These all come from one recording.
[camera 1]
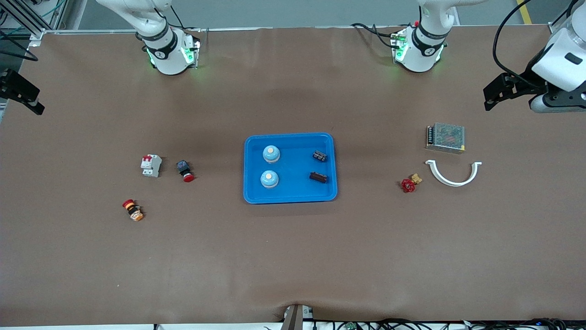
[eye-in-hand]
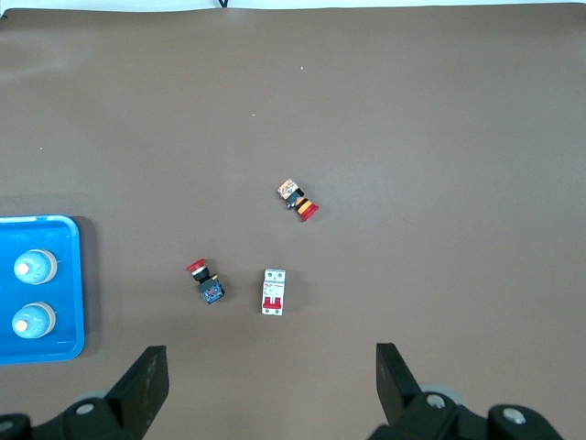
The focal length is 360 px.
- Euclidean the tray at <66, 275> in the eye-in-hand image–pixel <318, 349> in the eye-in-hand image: 19.4 inches.
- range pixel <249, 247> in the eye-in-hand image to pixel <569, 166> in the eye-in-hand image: 24.8 inches.
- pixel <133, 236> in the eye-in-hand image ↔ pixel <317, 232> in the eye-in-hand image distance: 13.6 inches.
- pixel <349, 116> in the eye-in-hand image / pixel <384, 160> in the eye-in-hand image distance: 4.1 inches.
